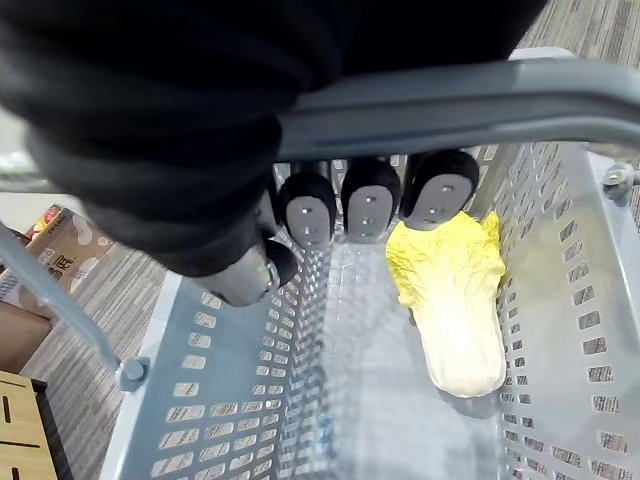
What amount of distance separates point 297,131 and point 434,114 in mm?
28

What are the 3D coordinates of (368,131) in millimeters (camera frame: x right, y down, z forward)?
(12, -26, 65)

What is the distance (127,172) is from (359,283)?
32.9 centimetres

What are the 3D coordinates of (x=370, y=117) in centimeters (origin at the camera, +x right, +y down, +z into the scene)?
(1.2, -2.8, 6.2)

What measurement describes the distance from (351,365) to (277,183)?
26.6 centimetres

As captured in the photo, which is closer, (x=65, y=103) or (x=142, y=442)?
(x=65, y=103)

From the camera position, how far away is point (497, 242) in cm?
26.3

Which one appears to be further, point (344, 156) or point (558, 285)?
point (558, 285)

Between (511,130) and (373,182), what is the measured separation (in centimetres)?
3.1

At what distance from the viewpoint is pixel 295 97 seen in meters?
0.056

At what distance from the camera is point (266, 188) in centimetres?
7.1

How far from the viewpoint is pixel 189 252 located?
67 mm

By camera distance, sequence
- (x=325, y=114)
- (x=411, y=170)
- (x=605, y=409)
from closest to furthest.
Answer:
1. (x=325, y=114)
2. (x=411, y=170)
3. (x=605, y=409)

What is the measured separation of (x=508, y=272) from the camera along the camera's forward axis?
248 millimetres

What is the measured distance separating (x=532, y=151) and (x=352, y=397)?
0.862ft

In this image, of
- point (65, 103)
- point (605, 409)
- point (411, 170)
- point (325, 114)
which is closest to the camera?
point (65, 103)

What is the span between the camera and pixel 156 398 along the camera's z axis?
15.3 centimetres

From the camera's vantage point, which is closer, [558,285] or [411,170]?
[411,170]

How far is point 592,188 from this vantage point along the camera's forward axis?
0.143m

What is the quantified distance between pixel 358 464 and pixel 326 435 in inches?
1.51

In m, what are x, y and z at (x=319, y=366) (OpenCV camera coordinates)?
(0.007, 0.117, 0.307)

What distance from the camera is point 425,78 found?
2.26 inches

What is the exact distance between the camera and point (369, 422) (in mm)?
304
